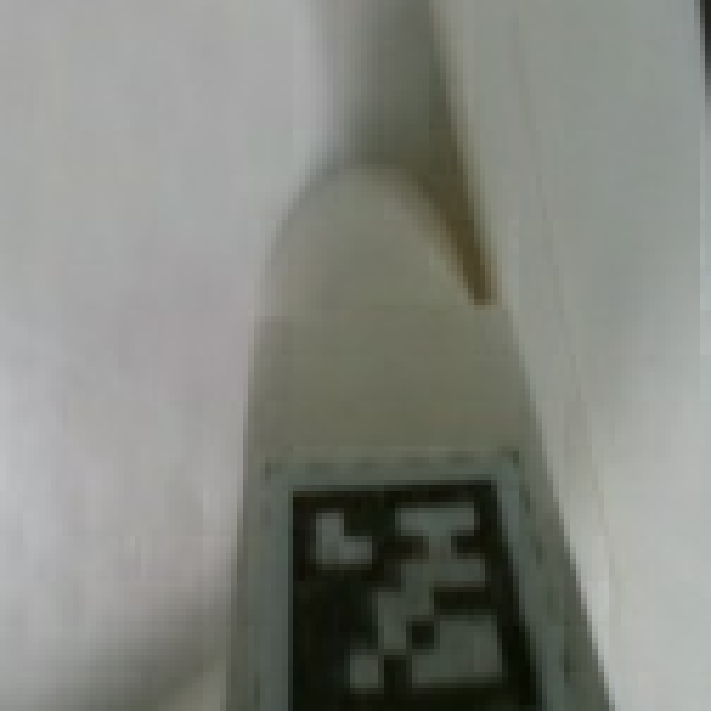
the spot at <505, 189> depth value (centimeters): 11.0
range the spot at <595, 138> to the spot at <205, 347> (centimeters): 6.1
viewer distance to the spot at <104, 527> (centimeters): 14.3
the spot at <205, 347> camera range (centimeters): 13.8
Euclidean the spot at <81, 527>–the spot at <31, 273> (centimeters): 2.5
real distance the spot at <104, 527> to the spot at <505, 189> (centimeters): 7.2
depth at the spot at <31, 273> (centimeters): 13.2
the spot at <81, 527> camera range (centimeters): 14.2
